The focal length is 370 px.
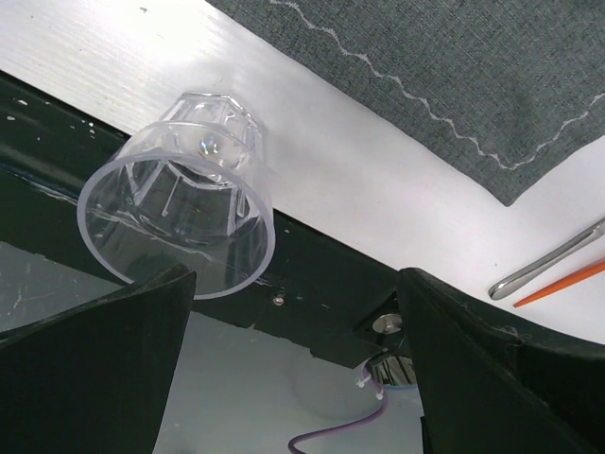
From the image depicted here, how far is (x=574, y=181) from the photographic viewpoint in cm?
25.5

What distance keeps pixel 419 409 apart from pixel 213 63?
0.467m

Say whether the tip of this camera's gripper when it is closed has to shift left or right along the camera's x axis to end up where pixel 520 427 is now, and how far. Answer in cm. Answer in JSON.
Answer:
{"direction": "right", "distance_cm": 4.4}

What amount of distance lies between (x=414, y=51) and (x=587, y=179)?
0.161 meters

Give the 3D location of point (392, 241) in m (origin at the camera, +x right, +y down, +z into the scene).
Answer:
(0.072, 0.014, 0.288)

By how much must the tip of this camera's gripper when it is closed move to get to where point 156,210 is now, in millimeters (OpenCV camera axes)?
(-78, -26, 58)

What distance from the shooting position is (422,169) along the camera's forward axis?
0.246 meters

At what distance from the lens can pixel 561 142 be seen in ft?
0.767

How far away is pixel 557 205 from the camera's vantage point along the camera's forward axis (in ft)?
0.882

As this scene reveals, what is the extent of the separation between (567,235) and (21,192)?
40.0cm

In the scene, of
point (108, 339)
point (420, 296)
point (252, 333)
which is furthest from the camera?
point (252, 333)

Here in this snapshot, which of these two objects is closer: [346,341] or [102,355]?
[102,355]

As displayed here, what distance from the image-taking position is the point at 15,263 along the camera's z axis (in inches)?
11.42

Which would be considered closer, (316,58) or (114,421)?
(114,421)

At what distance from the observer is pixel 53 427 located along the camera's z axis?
6.8cm

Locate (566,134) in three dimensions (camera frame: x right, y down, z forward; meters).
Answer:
(0.167, -0.056, 0.230)

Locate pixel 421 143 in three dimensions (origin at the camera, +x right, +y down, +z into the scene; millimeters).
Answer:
(76, -51, 233)

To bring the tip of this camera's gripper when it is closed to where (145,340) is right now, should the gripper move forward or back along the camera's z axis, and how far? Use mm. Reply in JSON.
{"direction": "back", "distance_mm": 46}

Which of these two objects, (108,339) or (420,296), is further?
(420,296)

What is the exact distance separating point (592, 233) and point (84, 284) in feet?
1.339

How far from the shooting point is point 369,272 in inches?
12.16

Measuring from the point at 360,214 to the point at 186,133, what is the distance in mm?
148

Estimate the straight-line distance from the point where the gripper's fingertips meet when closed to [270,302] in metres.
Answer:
0.184

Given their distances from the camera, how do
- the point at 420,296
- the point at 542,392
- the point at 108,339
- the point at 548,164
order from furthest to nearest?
the point at 548,164
the point at 420,296
the point at 108,339
the point at 542,392

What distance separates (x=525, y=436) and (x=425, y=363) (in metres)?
0.048

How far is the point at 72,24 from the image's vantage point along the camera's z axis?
0.612 feet

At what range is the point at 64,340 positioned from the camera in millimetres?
71
